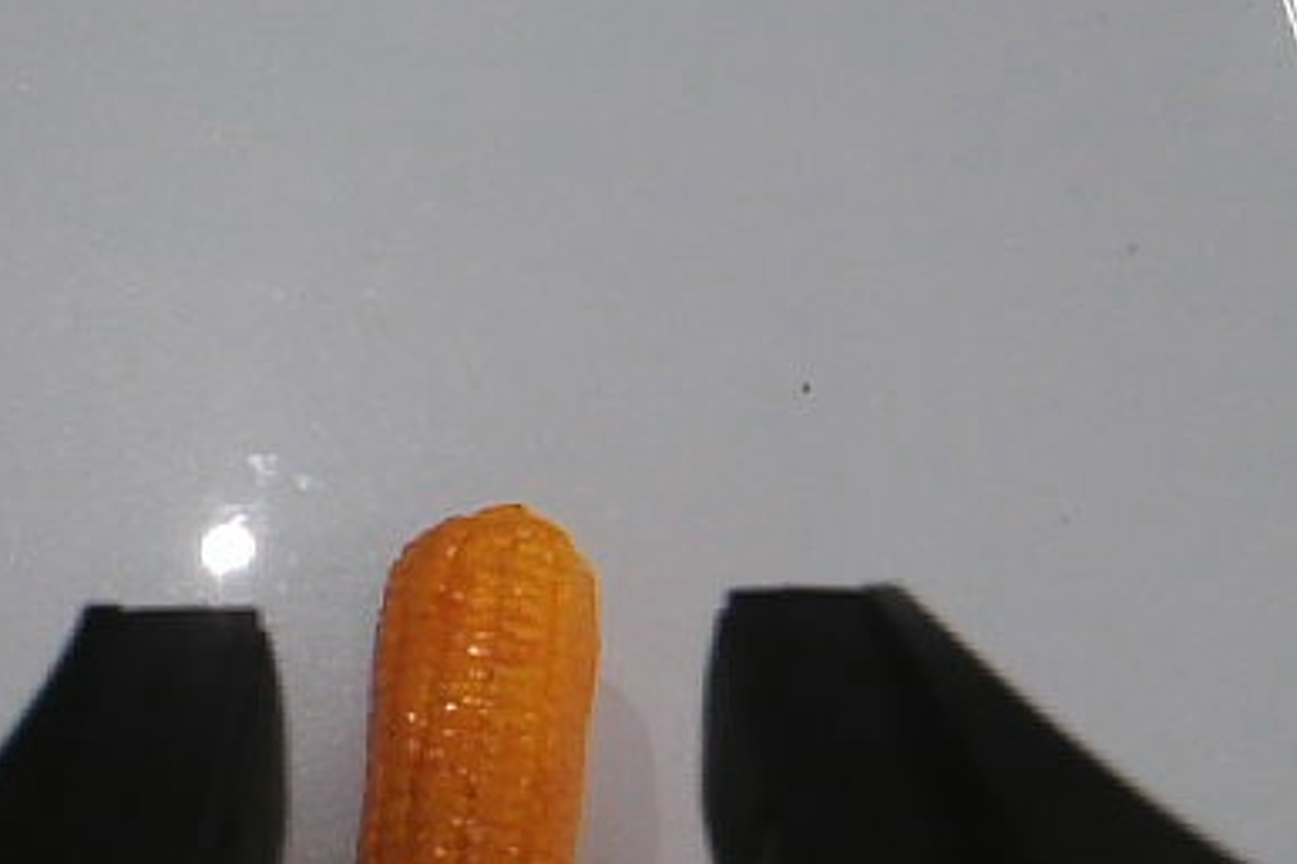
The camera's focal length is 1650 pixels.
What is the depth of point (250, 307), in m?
0.43
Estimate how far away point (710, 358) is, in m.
0.41
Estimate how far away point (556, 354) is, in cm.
41.3
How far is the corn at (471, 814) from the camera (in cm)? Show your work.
True span ≈ 3.9 cm
Opposite edges: (363, 804), (577, 824)
Span in pixels = √((577 − 363)² + (824 − 804)²) = 215 px
Distance from the camera = focal length × true span ÷ span in pixels = 1650 × 3.9 ÷ 215 = 29.9 cm
